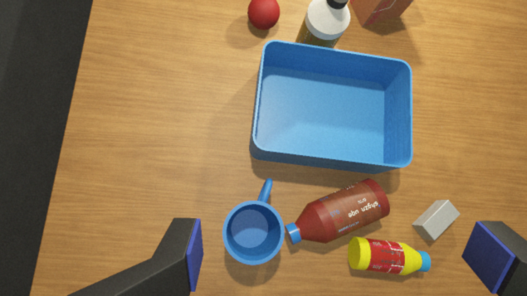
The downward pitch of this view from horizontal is 76°.
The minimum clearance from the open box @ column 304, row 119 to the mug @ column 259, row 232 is 1.3 inches.
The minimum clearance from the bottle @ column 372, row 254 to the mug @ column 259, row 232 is 4.8 inches.
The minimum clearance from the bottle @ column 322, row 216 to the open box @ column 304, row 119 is 0.5 inches.
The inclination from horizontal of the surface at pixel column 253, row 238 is 0°.
